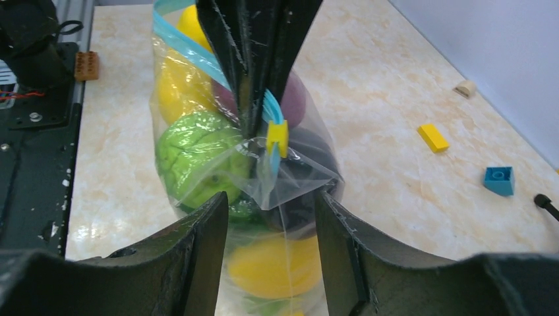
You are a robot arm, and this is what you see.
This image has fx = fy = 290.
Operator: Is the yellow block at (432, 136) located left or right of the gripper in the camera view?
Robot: right
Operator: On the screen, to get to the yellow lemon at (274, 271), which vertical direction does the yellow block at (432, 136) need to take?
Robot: down
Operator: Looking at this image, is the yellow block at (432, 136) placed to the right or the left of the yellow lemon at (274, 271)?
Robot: right
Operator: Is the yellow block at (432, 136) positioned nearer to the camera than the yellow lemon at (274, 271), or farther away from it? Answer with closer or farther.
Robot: farther
